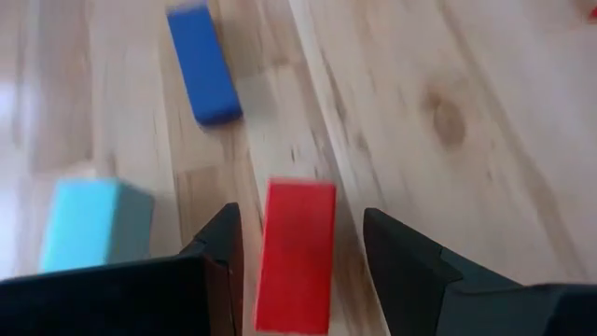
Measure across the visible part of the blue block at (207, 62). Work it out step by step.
Physical size ≈ 2.5 cm
Opposite edges: (181, 71), (223, 58)
Size in the image = √((223 - 181)² + (71 - 58)²) = 44 px
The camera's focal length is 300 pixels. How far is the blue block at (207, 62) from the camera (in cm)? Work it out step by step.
Depth = focal length × physical size / size in the image = 300 × 2.5 / 44 = 17.0 cm
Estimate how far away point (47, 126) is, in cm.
17.5
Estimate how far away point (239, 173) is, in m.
0.160
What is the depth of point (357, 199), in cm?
15.2
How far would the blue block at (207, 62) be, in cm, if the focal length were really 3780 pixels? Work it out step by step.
Depth = focal length × physical size / size in the image = 3780 × 2.5 / 44 = 214.8 cm
